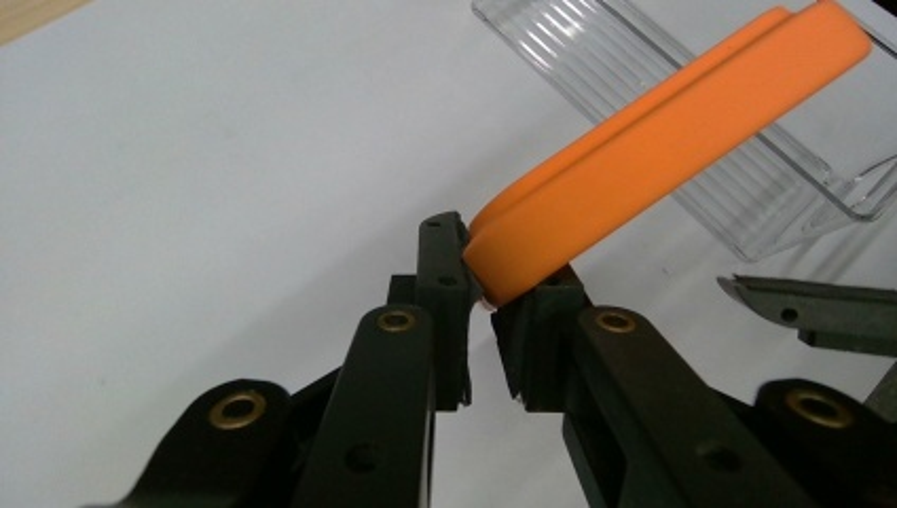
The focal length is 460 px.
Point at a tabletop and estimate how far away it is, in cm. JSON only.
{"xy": [214, 191], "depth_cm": 27.0}
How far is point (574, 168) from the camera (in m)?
0.09
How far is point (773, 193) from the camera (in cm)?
28.6
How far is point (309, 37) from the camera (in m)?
0.31
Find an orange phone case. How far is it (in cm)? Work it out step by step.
Position in the image: (661, 138)
Endpoints: (633, 102), (687, 181)
Size in pixels = sqrt((687 - 633)^2 + (181 - 102)^2) = 96 px
Actual size: about 1.8 cm
Depth = focal length * actual size / size in pixels = 460 * 1.8 / 96 = 8.6 cm
